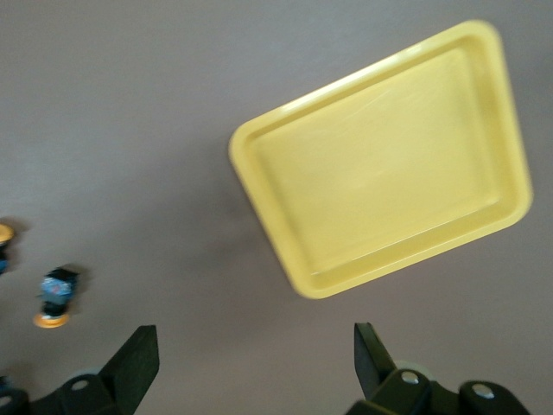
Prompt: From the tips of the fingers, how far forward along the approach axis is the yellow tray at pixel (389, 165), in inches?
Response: 11.4

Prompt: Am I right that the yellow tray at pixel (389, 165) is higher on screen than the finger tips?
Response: yes

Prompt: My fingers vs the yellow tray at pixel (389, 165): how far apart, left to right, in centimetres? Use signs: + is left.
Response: -16.0

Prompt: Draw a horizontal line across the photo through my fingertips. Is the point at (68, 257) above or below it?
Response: above

